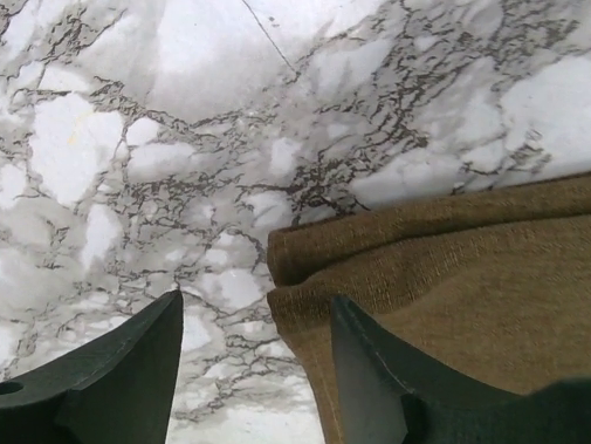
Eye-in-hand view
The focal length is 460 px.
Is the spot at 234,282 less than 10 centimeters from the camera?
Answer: no
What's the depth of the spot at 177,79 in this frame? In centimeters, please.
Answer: 18.0 centimeters
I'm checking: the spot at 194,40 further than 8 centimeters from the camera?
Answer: yes
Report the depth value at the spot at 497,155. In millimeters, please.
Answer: 168 millimeters
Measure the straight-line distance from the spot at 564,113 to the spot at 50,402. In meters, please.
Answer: 0.169 meters
